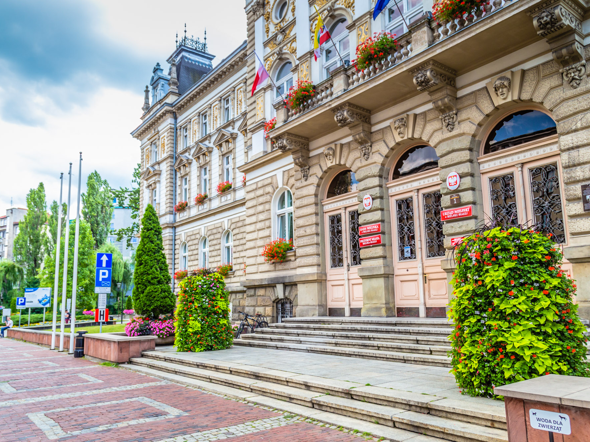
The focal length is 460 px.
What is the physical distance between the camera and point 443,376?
24.8ft

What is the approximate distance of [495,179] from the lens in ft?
36.6

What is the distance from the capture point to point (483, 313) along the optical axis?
595cm

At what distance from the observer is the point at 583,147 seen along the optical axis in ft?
30.4

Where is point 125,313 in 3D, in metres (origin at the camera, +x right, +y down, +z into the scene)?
(-16.10, 8.75, 44.16)

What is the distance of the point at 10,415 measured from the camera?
7.44 m

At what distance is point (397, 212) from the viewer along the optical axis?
13.5m

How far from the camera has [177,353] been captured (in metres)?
12.8

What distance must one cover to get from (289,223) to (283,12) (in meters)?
8.80

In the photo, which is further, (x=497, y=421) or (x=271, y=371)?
(x=271, y=371)

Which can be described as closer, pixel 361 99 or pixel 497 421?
pixel 497 421

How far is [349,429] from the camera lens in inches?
233

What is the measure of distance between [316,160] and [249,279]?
237 inches

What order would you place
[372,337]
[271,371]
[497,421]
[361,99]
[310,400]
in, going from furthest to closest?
[361,99] > [372,337] > [271,371] > [310,400] > [497,421]

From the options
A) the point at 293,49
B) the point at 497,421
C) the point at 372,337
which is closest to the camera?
the point at 497,421

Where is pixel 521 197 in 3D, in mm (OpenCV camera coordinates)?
(5185, -548, 10512)

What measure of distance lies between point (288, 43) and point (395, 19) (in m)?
5.64

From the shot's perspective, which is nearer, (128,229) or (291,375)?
(291,375)

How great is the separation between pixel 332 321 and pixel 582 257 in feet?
21.9

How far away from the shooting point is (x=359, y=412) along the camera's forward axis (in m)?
6.29

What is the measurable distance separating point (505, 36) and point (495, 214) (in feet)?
13.4

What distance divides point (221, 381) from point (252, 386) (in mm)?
1176

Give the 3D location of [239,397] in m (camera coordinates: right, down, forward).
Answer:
(-0.96, 3.03, 7.98)
